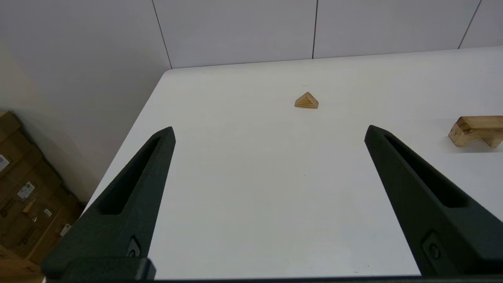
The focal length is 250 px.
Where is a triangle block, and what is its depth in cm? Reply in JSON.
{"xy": [306, 101], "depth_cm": 52.1}
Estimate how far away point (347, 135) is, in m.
0.45
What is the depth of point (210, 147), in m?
0.45
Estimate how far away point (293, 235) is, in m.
0.31
